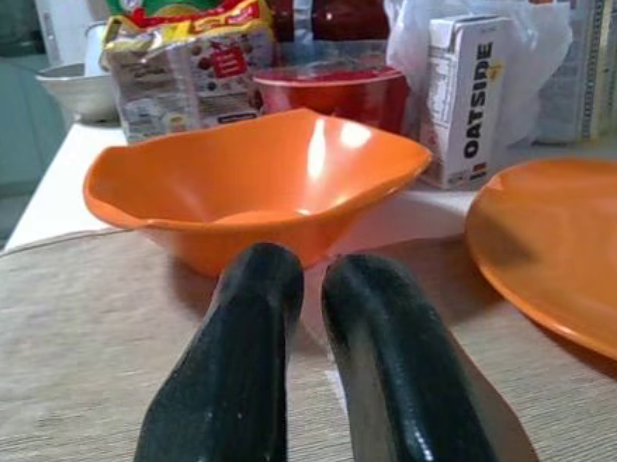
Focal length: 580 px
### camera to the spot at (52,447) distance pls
Approximately 20.7 cm.

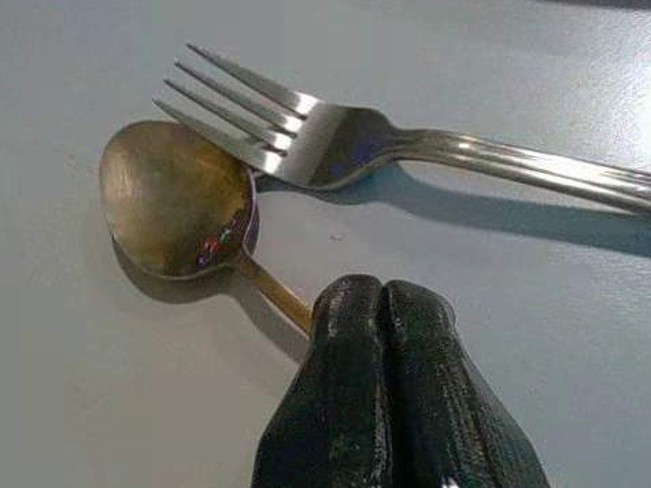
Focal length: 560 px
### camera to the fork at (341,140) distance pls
Approximately 13.7 cm.

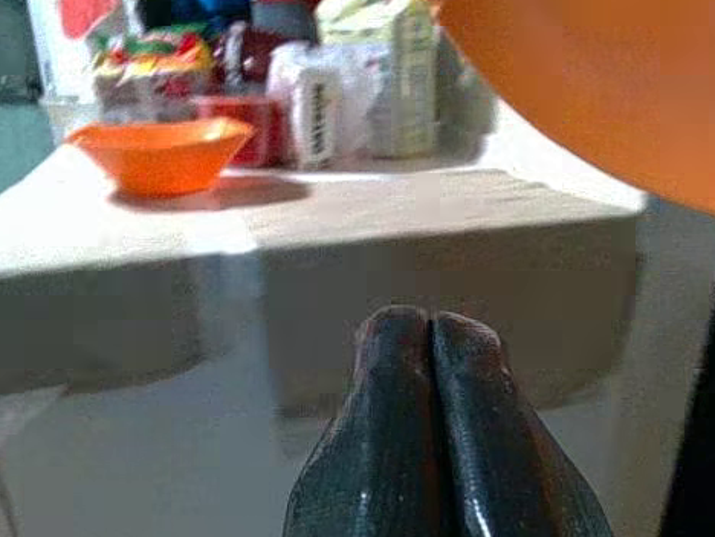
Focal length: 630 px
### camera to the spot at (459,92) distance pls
Approximately 82.2 cm.

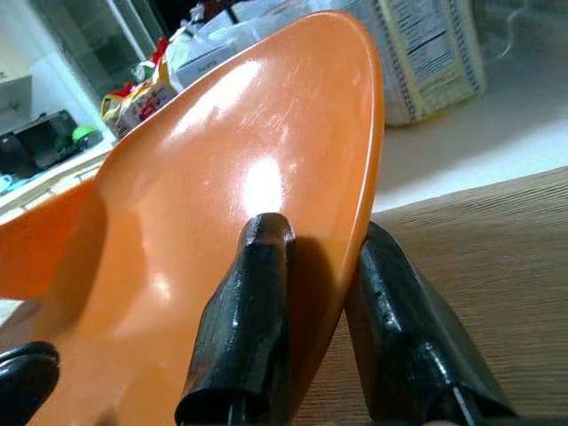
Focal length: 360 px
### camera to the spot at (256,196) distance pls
Approximately 13.2 cm.

